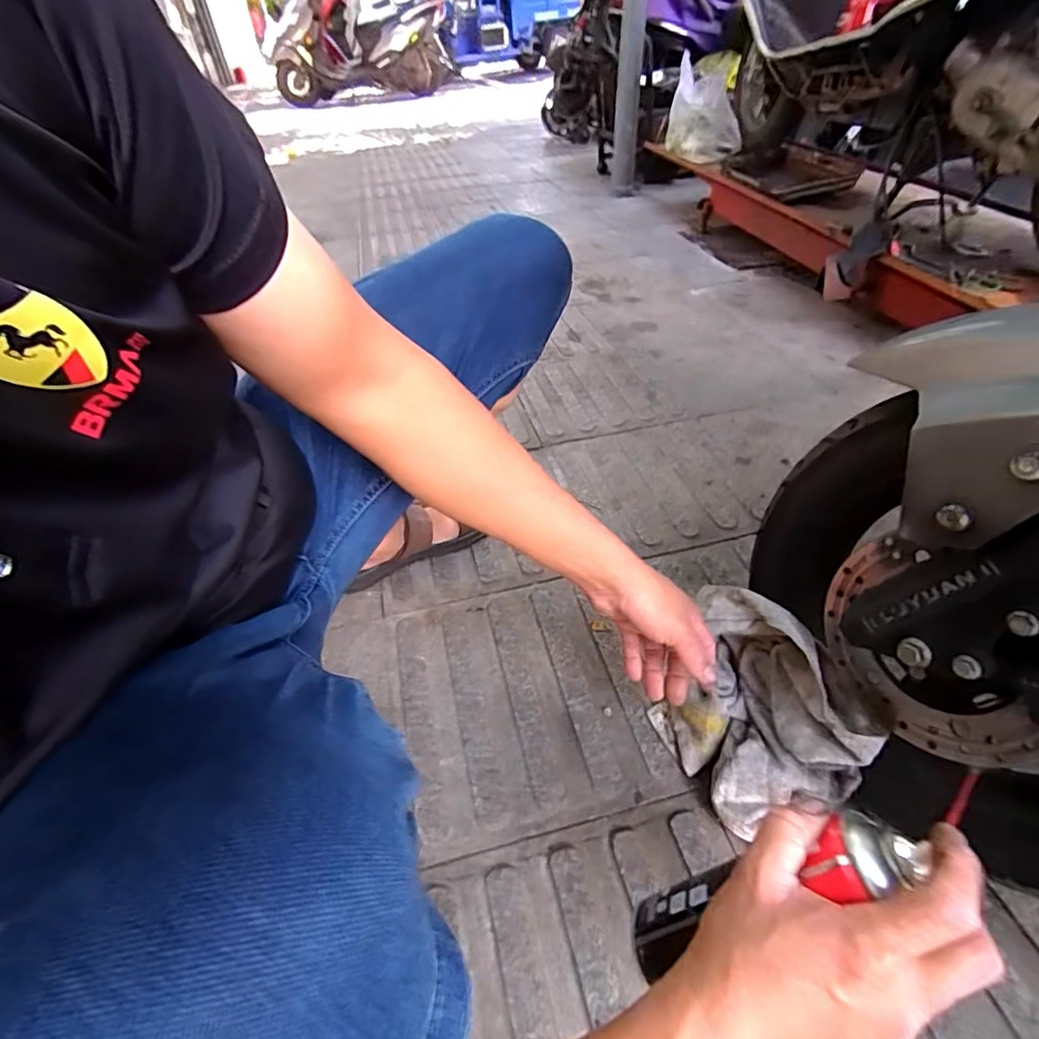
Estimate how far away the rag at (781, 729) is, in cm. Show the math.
Opposite edges: (698, 592), (849, 798)
True size ≈ 24.7 cm
Apparent size = √((849 − 698)² + (798 − 592)²) = 255 px
Focal length ≈ 540 px
Depth = focal length × true size ÷ apparent size = 540 × 24.7 ÷ 255 = 52.3 cm
